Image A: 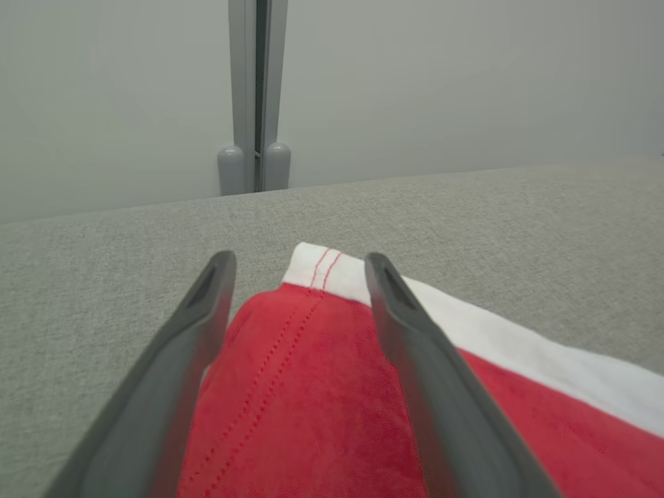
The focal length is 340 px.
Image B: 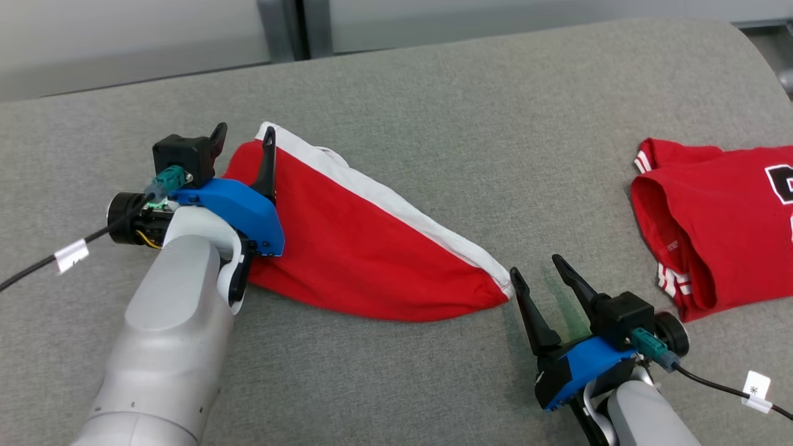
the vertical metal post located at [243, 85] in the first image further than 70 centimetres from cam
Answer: no
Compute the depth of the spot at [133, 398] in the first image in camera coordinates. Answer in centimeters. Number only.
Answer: 5.9
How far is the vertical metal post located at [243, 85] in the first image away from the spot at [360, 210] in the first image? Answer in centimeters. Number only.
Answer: 28.3
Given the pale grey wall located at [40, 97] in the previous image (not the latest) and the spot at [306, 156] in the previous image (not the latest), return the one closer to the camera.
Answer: pale grey wall located at [40, 97] in the previous image (not the latest)
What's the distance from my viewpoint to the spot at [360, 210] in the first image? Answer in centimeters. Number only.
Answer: 23.3
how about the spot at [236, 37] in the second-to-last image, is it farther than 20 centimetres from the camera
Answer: yes
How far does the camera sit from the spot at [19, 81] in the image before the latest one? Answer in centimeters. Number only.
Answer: 32.1
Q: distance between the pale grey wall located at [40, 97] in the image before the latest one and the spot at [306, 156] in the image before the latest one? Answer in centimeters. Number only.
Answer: 33.8
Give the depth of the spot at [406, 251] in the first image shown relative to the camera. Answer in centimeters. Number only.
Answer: 20.6
